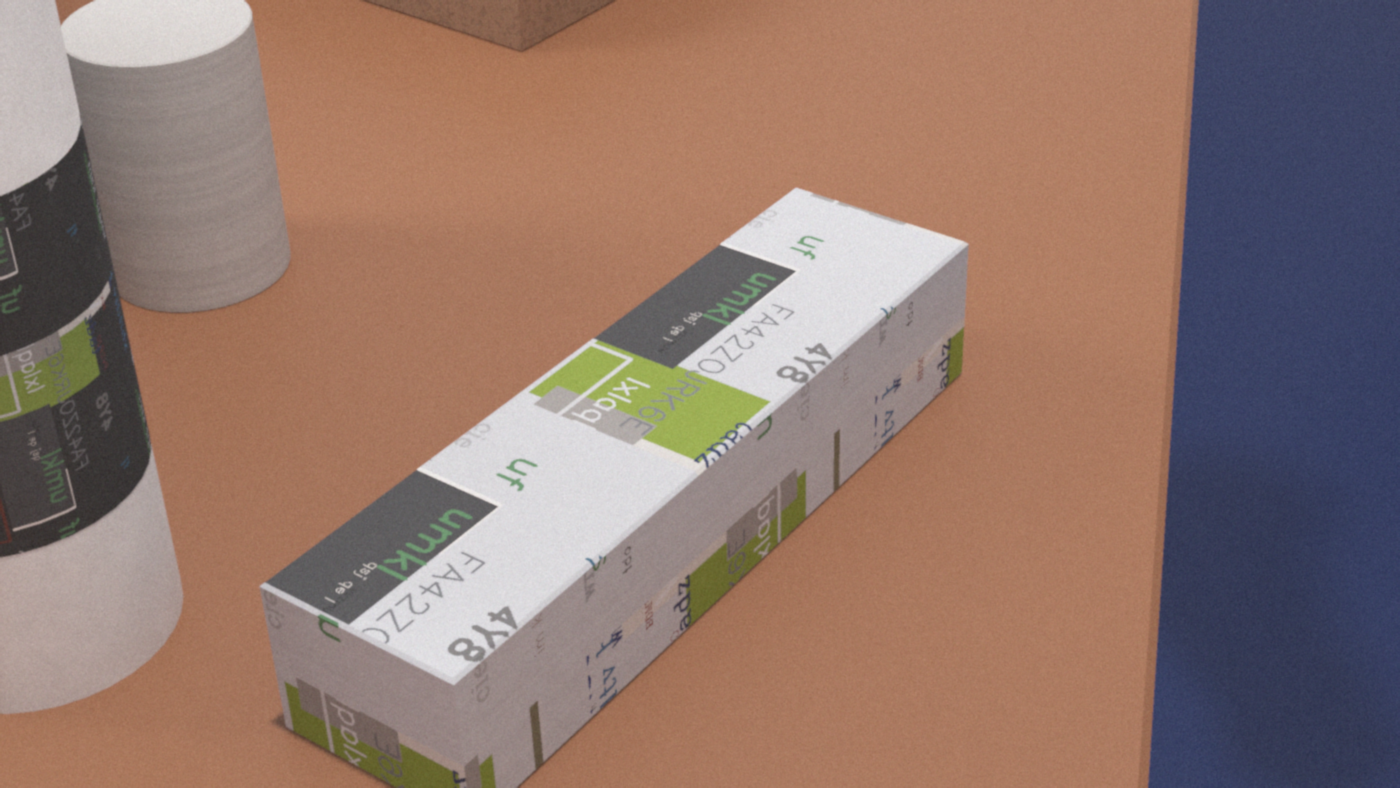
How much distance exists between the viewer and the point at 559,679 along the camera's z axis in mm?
410

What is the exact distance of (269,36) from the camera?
27.35 inches

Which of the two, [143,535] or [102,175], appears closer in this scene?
[143,535]

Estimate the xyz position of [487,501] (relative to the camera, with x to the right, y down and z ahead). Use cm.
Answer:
(-4.2, 2.1, 42.3)

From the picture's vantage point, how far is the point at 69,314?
15.56 inches

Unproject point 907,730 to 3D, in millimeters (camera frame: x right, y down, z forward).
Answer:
(41, 67, 421)

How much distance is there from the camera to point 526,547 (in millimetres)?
411

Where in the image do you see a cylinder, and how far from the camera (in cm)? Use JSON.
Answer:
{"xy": [179, 149], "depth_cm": 52.9}

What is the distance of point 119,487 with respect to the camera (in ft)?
1.382

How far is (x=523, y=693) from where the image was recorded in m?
0.401

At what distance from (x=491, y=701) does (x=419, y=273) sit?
0.202 meters

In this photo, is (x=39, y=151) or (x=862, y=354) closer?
(x=39, y=151)

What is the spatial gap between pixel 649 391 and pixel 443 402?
84mm

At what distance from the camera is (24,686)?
1.405 feet

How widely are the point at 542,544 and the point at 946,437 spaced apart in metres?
0.128

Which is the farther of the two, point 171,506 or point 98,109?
point 98,109

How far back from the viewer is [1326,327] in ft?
6.336

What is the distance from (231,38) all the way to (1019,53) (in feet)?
0.856
